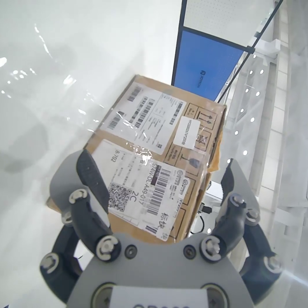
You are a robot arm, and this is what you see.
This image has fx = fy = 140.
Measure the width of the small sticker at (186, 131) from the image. roughly 30 millimetres
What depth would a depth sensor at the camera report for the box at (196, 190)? The camera is 174 millimetres from the box at (196, 190).
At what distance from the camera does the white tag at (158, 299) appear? I'd estimate 45 millimetres.
